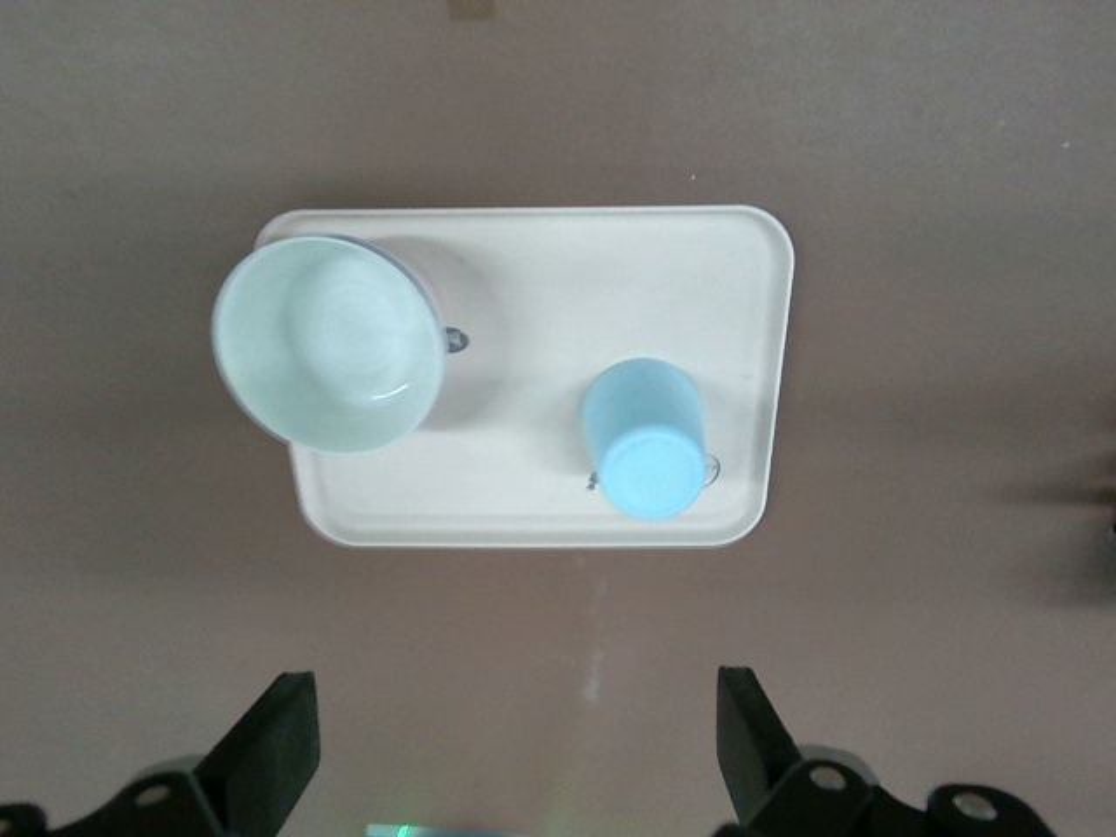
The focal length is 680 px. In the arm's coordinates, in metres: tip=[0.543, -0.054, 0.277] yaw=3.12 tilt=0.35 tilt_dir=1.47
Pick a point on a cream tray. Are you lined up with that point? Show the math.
Cream tray: at (523, 262)
Where the gripper would land: (557, 340)
Error right in the image ≈ -0.018 m
Error up in the image ≈ 0.047 m
Image right, in the arm's axes = (cos(yaw), sin(yaw)) = (cos(3.12), sin(3.12)) = (-1.000, 0.022)
Image up, in the arm's axes = (-sin(yaw), cos(yaw)) = (-0.022, -1.000)
Move = error right × image right + error up × image up = -0.018 × (-1.000, 0.022) + 0.047 × (-0.022, -1.000) = (0.017, -0.047) m
New position = tip + move = (0.543, -0.054) + (0.017, -0.047) = (0.560, -0.101) m
Distance to move = √(0.017² + (-0.047)²) = 0.050 m
Lined up (within 0.02 m)? 0.050 ≥ 0.02, so no
